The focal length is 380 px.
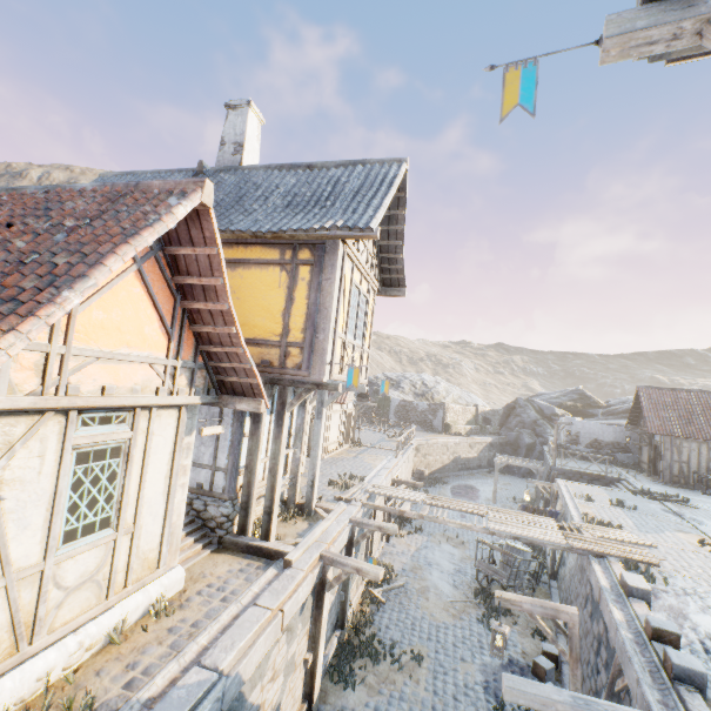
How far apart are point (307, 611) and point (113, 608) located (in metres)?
3.97

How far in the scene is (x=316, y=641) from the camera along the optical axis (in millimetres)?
8204

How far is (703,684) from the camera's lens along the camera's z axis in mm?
5340

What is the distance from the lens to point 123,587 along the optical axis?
566 centimetres

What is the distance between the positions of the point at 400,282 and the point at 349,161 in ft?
12.4

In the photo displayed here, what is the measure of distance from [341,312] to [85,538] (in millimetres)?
5934

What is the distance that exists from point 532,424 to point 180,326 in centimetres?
4101

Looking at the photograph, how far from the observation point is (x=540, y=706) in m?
4.96

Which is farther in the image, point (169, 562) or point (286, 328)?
point (286, 328)

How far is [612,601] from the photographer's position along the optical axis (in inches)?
309

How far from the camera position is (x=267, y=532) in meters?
8.44

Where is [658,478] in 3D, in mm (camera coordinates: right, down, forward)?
(19054, 7734, 23560)

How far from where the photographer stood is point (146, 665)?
493 centimetres

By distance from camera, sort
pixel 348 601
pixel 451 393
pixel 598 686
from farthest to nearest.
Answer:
pixel 451 393 > pixel 348 601 > pixel 598 686

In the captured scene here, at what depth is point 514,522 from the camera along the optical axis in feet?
37.9

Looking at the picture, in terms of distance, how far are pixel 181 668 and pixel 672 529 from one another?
53.7ft

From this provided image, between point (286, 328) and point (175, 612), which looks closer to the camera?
point (175, 612)

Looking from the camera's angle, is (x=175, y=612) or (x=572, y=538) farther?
(x=572, y=538)

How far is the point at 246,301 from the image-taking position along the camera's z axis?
8.44m

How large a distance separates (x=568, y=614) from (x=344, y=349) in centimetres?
691

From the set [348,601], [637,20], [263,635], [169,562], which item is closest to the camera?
[637,20]

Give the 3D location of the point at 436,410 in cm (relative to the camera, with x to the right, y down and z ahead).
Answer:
(843, 570, 3899)

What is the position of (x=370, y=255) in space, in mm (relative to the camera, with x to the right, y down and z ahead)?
(432, -2818, 10588)
